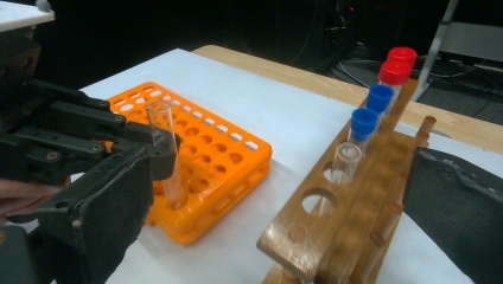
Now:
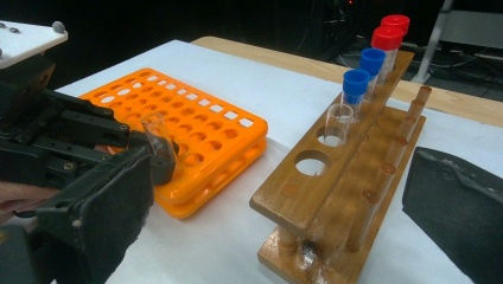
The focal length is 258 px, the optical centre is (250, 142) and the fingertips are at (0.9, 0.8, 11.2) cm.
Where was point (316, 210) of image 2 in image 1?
[323, 253]
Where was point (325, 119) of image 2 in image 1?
[332, 155]
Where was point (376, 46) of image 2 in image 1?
[384, 81]
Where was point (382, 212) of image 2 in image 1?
[386, 248]
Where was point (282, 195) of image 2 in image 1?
[290, 239]
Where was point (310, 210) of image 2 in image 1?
[317, 254]
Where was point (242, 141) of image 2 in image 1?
[247, 167]
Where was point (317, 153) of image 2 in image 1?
[324, 191]
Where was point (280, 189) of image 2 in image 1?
[288, 232]
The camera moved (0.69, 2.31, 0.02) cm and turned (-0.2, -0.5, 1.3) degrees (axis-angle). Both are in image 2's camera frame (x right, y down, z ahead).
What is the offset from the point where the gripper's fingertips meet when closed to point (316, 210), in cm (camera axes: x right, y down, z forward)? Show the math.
In image 1: (323, 253)
Lens distortion: small
Without the rotation = (323, 253) rotated by (0.2, 0.5, -1.3) degrees = (328, 251)
Shift in y = 251 - 210 = 41 px
Pixels from centre = 251 - 142 = 109 px
Depth = (focal length · move down - pixels from centre · move ahead) / shift = (258 · 2.31 - 109 · 0.02) / 41 = (595.98 - 2.18) / 41 = 593.8 / 41 = 14.5 cm
Right of the camera = (x - centre x) · depth / focal length = (316 - 250) · 14.5 / 258 = 3.7 cm
Down from the camera = (y - centre y) · depth / focal length = (210 - 142) · 14.5 / 258 = 3.8 cm
Offset = (right, down, depth) - fingertips = (3.7, 3.8, 14.5) - (0.9, 0.8, 11.2) = (2.8, 3.0, 3.3) cm
If I closed now, would that point be between the fingertips? no
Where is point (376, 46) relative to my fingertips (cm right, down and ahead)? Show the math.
In image 1: (384, 81)
Lens distortion: small
Without the rotation = (384, 81) rotated by (0.2, 0.5, -1.3) degrees = (386, 77)
Shift in y = 77 - 46 = 31 px
Pixels from centre = 77 - 142 = -65 px
Depth = (focal length · move down - pixels from centre · move ahead) / shift = (258 · 2.31 - (-65) · 0.02) / 31 = (595.98 - (-1.3)) / 31 = 597.28 / 31 = 19.3 cm
Right of the camera = (x - centre x) · depth / focal length = (376 - 250) · 19.3 / 258 = 9.4 cm
Down from the camera = (y - centre y) · depth / focal length = (46 - 142) · 19.3 / 258 = -7.2 cm
Offset = (right, down, depth) - fingertips = (9.4, -7.2, 19.3) - (0.9, 0.8, 11.2) = (8.5, -8.0, 8.1) cm
If I closed now, would that point be between the fingertips? no
